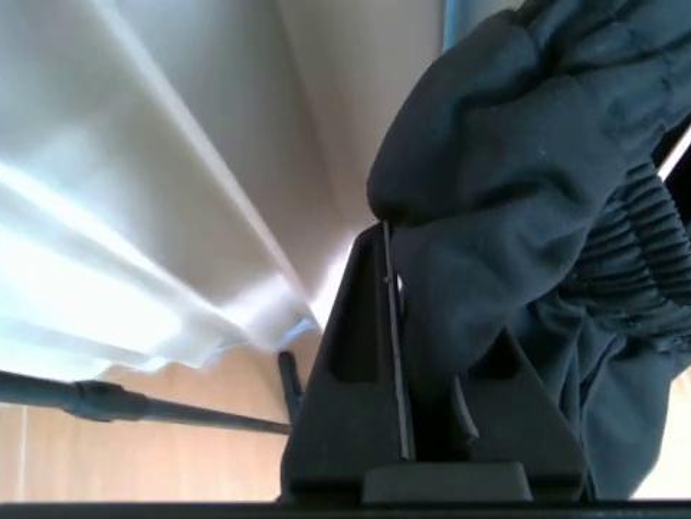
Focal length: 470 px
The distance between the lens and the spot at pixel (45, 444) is 129.9 centimeters.
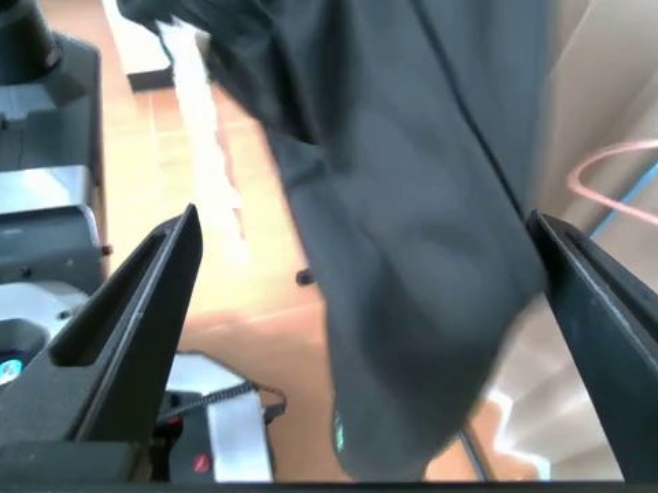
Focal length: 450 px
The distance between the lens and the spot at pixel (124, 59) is 172.1 centimeters.
